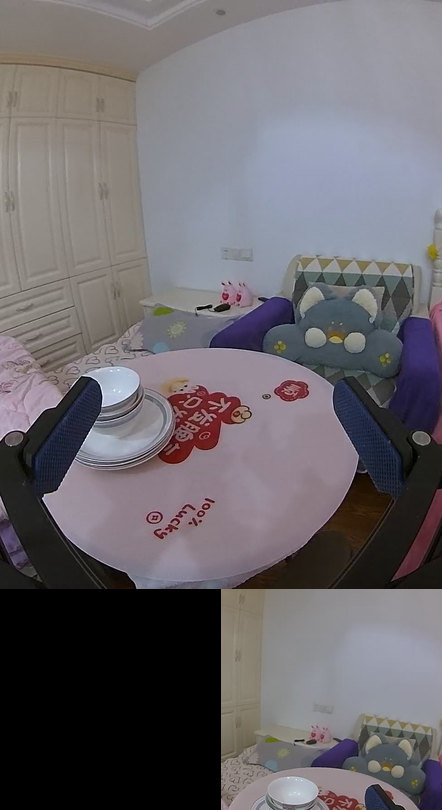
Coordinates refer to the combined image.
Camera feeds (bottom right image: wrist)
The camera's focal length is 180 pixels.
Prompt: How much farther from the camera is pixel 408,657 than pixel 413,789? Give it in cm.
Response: 56

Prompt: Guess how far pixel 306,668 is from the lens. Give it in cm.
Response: 209

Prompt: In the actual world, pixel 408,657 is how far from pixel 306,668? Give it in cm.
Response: 110

